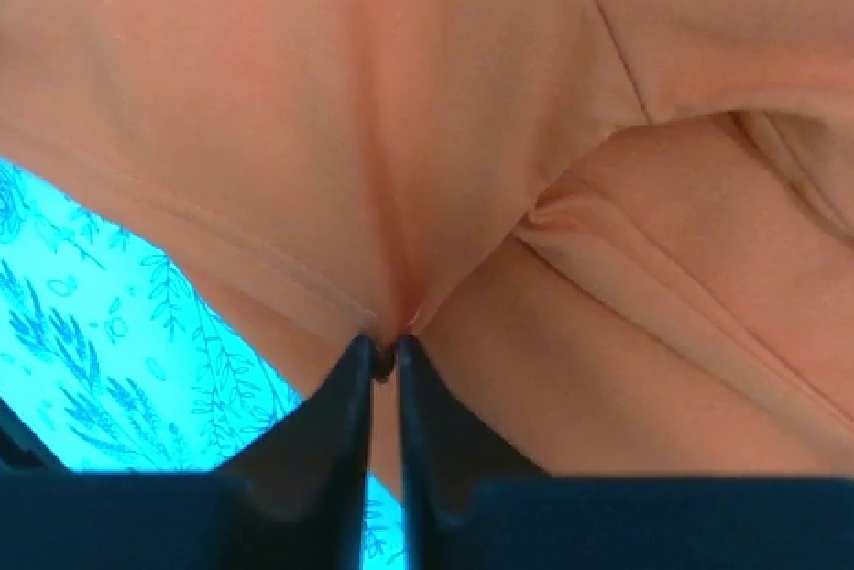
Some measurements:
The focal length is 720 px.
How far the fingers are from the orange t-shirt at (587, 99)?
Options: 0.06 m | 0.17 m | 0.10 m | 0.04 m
0.06 m
